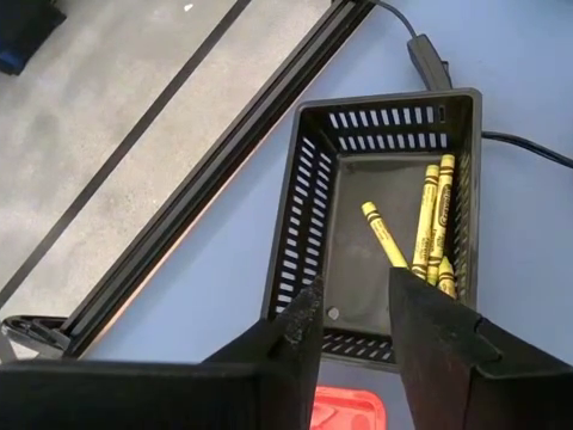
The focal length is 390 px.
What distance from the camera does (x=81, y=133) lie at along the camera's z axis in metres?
1.813

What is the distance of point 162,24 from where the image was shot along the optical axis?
1811mm

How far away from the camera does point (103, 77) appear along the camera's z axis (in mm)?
1875

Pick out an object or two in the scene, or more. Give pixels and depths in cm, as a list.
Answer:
- black basket (313, 179): 26.1 cm

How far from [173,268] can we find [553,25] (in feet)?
1.088

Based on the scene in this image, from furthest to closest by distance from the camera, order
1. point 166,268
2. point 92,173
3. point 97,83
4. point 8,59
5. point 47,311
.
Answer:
point 8,59 > point 97,83 > point 92,173 > point 47,311 > point 166,268

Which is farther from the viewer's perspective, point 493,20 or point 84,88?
point 84,88

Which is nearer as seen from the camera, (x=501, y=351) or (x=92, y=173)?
(x=501, y=351)

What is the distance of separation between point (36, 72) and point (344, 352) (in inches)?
99.06

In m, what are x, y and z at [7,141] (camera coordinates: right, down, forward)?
(-1.420, -0.374, 2.050)

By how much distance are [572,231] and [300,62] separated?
22.5 cm

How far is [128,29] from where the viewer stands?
6.264ft

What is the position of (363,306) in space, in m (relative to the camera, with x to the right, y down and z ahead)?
(0.050, 0.059, 0.246)

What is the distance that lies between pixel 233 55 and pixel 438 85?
1442mm

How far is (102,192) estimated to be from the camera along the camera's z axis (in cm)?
162.4

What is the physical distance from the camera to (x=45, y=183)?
180.5 centimetres

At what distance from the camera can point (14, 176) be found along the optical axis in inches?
75.78

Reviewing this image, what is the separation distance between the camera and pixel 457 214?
0.228m
